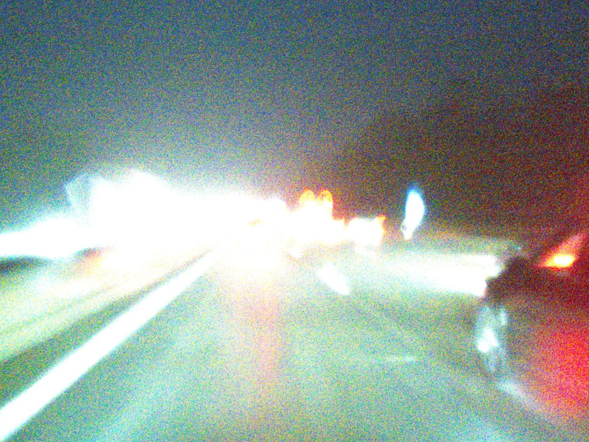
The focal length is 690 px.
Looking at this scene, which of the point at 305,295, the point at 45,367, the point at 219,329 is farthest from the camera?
the point at 305,295

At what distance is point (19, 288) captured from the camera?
833 centimetres

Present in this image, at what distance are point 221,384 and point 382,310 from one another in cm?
618

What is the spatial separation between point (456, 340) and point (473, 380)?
242 cm

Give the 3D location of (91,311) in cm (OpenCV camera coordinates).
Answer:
(-329, 140, 1108)

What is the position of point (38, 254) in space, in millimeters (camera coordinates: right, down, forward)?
(-5943, 751, 15851)

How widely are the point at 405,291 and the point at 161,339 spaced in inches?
301

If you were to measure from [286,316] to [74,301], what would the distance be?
10.9 feet

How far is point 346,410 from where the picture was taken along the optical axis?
5712 millimetres

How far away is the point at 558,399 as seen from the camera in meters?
5.36

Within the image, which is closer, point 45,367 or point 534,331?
point 534,331

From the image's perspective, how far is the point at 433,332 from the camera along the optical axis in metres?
10.0

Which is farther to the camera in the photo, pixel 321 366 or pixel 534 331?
pixel 321 366

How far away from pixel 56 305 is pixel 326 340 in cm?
385

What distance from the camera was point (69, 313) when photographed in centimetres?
995

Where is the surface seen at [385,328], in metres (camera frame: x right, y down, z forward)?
(1.34, 1.50, 10.19)

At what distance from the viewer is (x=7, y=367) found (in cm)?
724

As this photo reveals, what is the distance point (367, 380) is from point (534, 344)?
1767 mm

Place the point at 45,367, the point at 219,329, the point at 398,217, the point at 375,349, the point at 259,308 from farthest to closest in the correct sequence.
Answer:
the point at 398,217 > the point at 259,308 > the point at 219,329 > the point at 375,349 > the point at 45,367

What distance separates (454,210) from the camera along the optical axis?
65355 millimetres

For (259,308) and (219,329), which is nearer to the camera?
(219,329)

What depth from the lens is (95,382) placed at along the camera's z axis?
21.9 feet

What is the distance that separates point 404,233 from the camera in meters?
66.1
